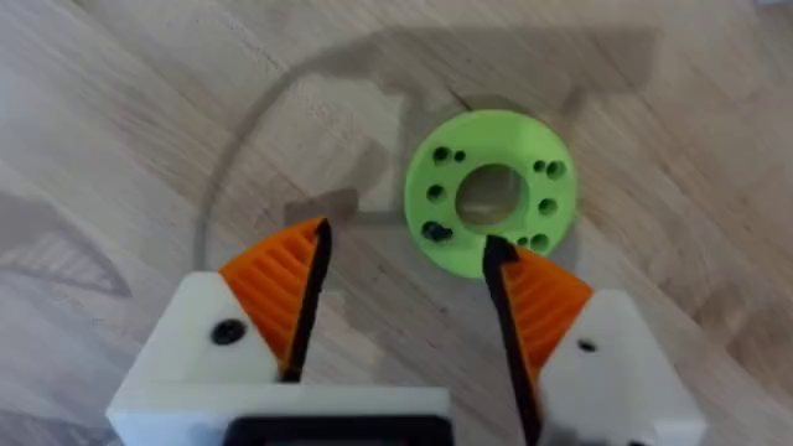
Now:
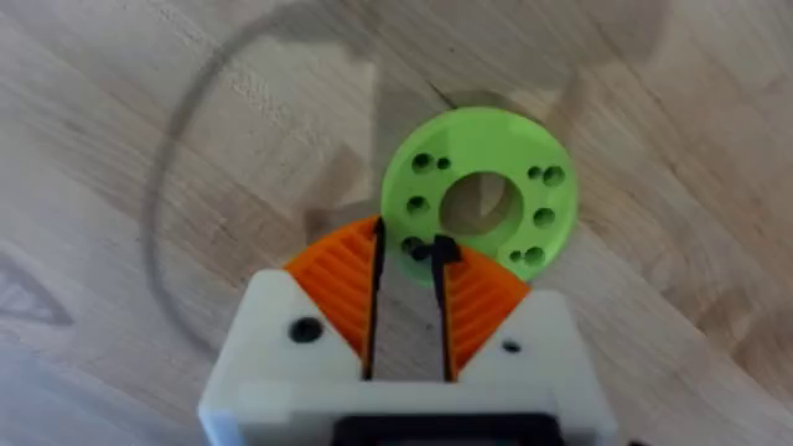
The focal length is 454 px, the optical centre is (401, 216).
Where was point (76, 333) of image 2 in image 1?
[131, 304]
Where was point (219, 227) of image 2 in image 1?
[263, 211]
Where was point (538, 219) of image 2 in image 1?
[542, 209]
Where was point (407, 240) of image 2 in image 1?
[426, 225]
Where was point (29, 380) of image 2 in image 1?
[87, 346]
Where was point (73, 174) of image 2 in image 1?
[143, 160]
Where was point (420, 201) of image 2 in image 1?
[439, 190]
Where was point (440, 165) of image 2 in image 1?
[457, 158]
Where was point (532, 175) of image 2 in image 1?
[537, 168]
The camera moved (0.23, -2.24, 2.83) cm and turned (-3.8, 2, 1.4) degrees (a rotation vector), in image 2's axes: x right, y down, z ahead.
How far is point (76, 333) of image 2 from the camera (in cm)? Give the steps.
Same point in image 1: (131, 304)
Lens distortion: small
Corrected for the turn = (131, 304) rotated by (3.8, -2, -1.4) degrees = (114, 281)
Disparity in y = 281 - 333 = -52 px
Pixels from centre = 281 - 216 = 65 px
Depth = (focal length * move down - pixels from centre * move ahead) / disparity = (454 * (-2.24) - 65 * 2.83) / (-52) = (-1016.96 - 183.95) / (-52) = -1200.91 / (-52) = 23.1 cm
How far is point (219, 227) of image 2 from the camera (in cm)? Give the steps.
Same point in image 1: (263, 211)
Lens distortion: small
Corrected for the turn = (263, 211) rotated by (3.8, -2, -1.4) degrees = (245, 184)
Disparity in y = 184 - 227 = -43 px
Pixels from centre = 184 - 216 = -32 px
Depth = (focal length * move down - pixels from centre * move ahead) / disparity = (454 * (-2.24) - (-32) * 2.83) / (-43) = (-1016.96 - (-90.56)) / (-43) = -926.4 / (-43) = 21.5 cm
